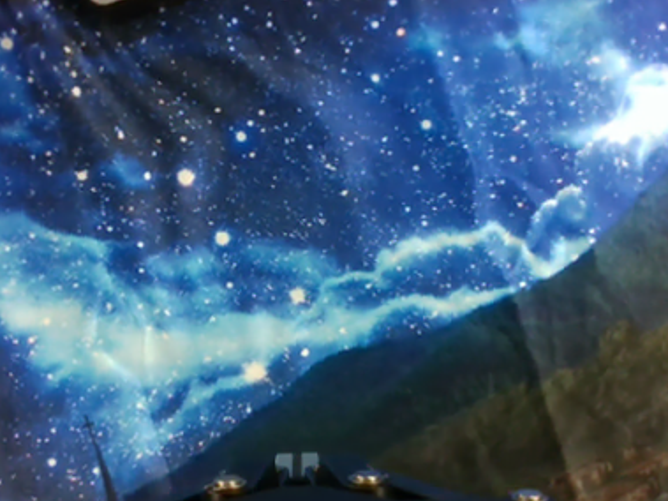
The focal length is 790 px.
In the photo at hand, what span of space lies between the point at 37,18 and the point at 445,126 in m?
0.229

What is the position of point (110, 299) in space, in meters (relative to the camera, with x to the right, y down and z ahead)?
(-0.122, 0.026, 0.429)

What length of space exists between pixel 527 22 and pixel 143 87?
0.711 feet

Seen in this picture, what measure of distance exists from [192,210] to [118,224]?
0.135 ft

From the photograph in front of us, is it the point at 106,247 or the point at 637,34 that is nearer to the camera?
the point at 106,247

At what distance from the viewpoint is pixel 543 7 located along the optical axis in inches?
17.92

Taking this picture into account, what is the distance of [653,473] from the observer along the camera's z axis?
18.01 inches

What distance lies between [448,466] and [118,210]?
23.1 cm

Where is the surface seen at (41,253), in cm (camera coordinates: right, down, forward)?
(-15.8, 0.1, 42.6)

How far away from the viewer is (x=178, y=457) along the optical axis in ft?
1.414

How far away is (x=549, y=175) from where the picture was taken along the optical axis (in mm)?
455

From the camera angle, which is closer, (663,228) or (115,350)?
(115,350)

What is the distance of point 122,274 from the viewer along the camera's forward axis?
43.0 cm

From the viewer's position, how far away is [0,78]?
16.66 inches

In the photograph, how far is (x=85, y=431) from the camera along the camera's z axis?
42.7 cm

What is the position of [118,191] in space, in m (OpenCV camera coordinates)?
(-0.117, -0.032, 0.430)

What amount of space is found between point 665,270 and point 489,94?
14.2 cm

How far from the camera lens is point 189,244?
43.2 centimetres

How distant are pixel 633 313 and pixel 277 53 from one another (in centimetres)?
24.7

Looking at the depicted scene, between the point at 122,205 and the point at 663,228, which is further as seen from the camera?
the point at 663,228

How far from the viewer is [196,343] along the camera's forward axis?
17.05 inches
